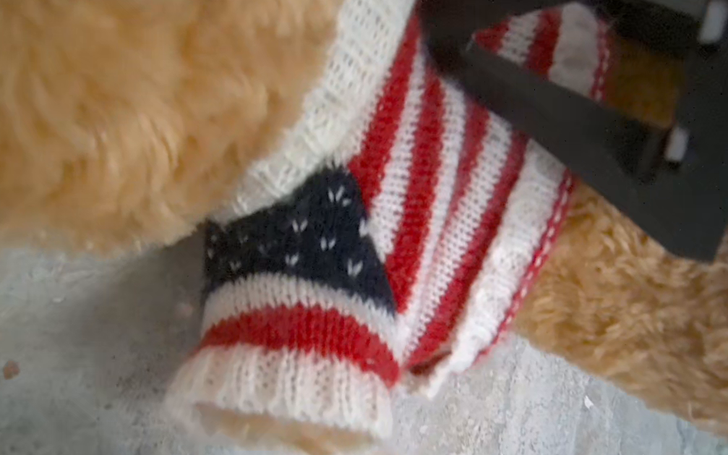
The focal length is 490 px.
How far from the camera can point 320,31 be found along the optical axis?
0.092m

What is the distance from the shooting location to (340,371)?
0.093 meters

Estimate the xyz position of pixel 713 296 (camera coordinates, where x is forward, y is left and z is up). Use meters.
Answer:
(0.135, -0.092, -0.018)

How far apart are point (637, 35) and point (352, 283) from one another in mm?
105

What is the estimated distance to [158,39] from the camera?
0.077m

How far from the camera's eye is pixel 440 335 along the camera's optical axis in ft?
0.437

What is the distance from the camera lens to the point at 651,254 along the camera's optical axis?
0.141m

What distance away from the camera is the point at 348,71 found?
0.102 metres

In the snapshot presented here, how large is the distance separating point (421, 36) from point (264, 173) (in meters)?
0.051

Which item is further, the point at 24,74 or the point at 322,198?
the point at 322,198

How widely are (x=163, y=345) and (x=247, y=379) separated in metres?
0.055

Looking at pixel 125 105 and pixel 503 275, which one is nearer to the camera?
pixel 125 105

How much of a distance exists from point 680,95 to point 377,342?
6.9 cm

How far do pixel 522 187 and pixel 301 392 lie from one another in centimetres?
8.0

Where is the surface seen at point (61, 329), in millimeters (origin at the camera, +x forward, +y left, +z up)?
(118, 79, -25)

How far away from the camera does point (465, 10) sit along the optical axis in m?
0.114

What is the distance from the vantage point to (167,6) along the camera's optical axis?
7.7 centimetres

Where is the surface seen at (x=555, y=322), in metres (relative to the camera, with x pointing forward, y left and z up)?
(0.156, -0.060, -0.029)

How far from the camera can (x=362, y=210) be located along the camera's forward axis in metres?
0.109

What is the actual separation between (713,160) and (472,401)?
0.134 meters

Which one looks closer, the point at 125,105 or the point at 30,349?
the point at 125,105

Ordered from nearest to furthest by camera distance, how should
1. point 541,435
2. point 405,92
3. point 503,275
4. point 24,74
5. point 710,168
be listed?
point 24,74 → point 710,168 → point 405,92 → point 503,275 → point 541,435

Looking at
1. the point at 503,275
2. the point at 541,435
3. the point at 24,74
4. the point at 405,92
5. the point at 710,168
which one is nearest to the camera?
the point at 24,74
